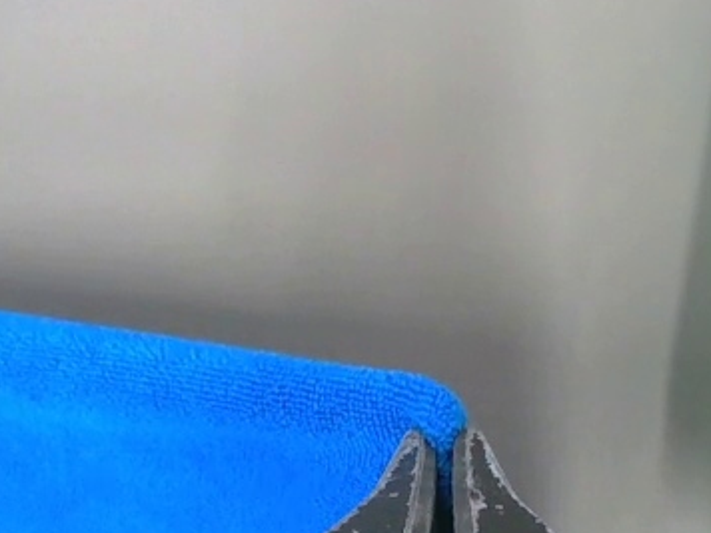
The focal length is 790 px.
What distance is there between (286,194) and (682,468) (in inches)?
5.78

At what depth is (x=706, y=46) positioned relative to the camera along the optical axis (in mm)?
229

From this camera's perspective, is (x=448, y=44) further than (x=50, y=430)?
Yes

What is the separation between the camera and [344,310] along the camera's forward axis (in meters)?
0.244

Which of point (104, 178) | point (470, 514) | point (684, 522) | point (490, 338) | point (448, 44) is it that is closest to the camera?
point (470, 514)

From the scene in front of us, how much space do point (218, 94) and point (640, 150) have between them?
13.7 cm

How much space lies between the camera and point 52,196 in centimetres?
28.1

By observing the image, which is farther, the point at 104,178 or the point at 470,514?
the point at 104,178

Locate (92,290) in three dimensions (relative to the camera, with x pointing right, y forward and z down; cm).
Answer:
(-8.5, 27.0, 0.9)

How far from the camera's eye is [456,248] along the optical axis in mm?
238

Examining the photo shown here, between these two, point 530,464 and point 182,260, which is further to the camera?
point 182,260

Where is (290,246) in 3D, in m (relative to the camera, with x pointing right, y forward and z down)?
(-0.020, 0.253, -0.006)

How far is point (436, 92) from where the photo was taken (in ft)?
0.822

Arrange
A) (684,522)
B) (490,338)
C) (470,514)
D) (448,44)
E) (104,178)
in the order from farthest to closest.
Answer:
(104,178), (448,44), (490,338), (684,522), (470,514)

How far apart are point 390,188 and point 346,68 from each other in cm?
4.3

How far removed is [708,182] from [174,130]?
0.561 ft

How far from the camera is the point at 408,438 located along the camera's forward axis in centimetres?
13.6

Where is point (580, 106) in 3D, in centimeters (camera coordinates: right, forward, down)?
(6.9, 23.6, -4.9)

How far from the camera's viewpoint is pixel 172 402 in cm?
18.1

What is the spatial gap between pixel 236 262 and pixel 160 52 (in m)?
0.079

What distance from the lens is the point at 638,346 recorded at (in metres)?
0.217

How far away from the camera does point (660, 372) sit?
0.700 ft

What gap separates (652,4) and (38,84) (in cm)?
20.6
